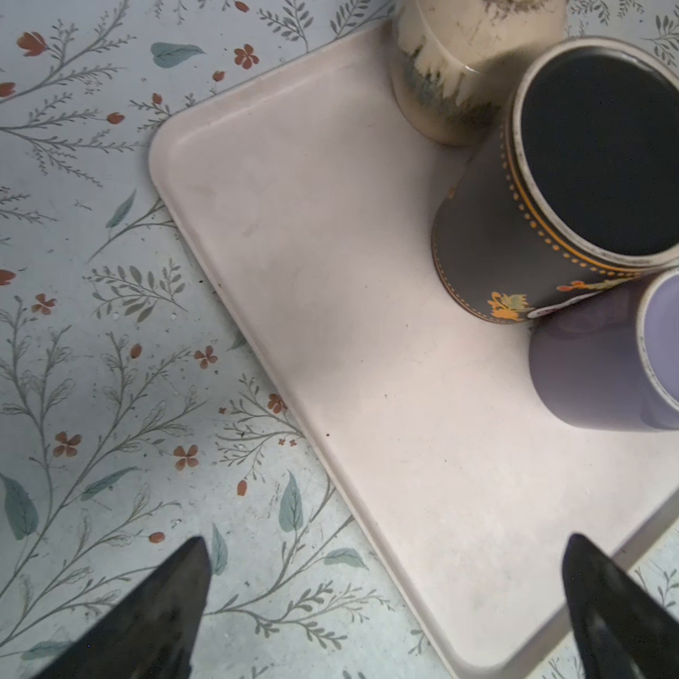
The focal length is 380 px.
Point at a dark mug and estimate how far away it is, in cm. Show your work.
Location: (548, 236)
Edges: (488, 138), (676, 258)
Size in the image = √((676 − 488)² + (258 − 138)²) = 223 px
Physical size ≈ 9.3 cm
Depth = focal length × physical size ÷ size in the image = 380 × 9.3 ÷ 223 = 15.8 cm
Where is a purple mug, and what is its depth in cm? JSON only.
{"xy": [607, 365], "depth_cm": 19.8}
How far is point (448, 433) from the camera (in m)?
0.247
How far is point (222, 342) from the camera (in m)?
0.233
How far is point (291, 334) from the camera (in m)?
0.238
